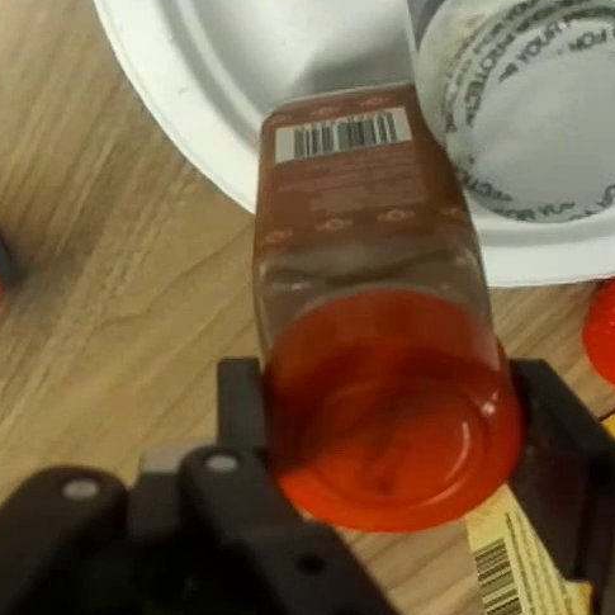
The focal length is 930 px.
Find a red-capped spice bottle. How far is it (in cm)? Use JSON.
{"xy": [396, 419], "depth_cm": 15.2}
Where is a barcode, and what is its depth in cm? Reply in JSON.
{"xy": [368, 129], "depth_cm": 19.8}
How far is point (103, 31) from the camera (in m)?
0.246
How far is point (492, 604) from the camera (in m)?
0.306
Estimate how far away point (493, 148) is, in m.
0.163
